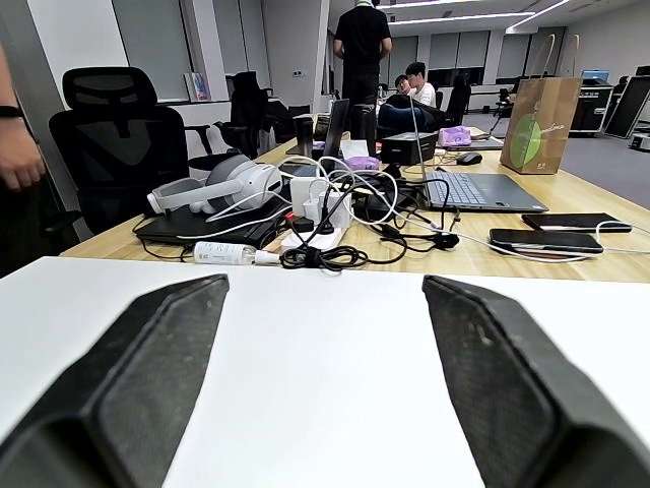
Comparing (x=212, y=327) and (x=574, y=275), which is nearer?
(x=212, y=327)

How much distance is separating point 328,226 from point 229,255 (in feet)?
0.602

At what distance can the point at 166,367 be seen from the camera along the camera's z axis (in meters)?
0.064

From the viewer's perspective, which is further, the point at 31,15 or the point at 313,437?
the point at 31,15

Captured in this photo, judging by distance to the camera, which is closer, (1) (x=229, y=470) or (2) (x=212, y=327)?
(2) (x=212, y=327)

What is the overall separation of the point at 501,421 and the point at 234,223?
0.619 metres

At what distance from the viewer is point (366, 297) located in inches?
16.47

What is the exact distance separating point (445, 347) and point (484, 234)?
59.6 cm

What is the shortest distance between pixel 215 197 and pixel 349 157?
1.773 feet

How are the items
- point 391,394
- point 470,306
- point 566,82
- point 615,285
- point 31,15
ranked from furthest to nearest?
point 31,15, point 566,82, point 615,285, point 391,394, point 470,306

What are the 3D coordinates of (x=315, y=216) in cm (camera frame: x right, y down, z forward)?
(-1.8, -8.7, 58.9)

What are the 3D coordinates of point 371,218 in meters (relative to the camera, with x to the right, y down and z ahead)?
(0.105, -0.098, 0.694)

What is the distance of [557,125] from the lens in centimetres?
94.0

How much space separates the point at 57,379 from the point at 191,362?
2.8 cm

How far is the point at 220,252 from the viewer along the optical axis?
50.9 cm

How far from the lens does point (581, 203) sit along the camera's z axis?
0.730 meters

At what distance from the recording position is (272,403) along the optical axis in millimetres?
279

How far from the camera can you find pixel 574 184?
2.916 feet

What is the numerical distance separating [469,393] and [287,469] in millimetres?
207

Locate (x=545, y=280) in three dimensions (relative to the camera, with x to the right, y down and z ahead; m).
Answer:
(0.314, 0.026, 0.439)

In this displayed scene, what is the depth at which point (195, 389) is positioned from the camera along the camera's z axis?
0.078m

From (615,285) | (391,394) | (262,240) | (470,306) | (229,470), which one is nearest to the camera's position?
(470,306)

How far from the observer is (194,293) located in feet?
0.255
